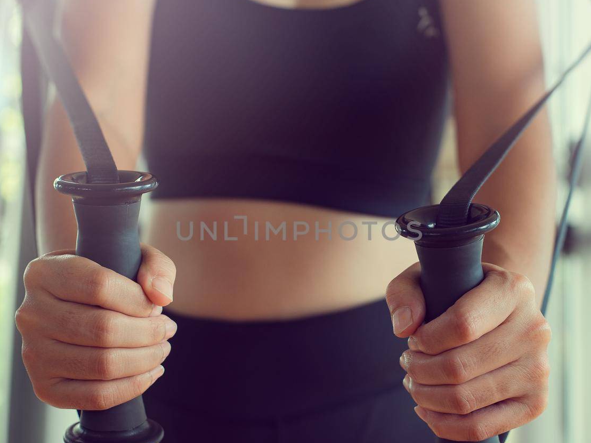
[request] what's the real distance the black rubber grip at pixel (124, 260) to the surface at (530, 168)
[inches]
[reply] Roughly 11.3 inches in a straight line.
[request] Tell me the distance from the camera to the black rubber grip at pixel (124, 260). [inches]
[reply] Around 14.6 inches.
[request] Using depth, how far is the surface at (495, 192) from the surface at (122, 246)? [inches]
[reply] The distance is about 10.1 inches.
[request] What's the camera's distance to the surface at (495, 192)? [inches]
[reply] Estimated at 19.1 inches.
[request] Is the surface at (530, 168) further away from the camera than the surface at (121, 415)? Return a boolean.
[reply] true
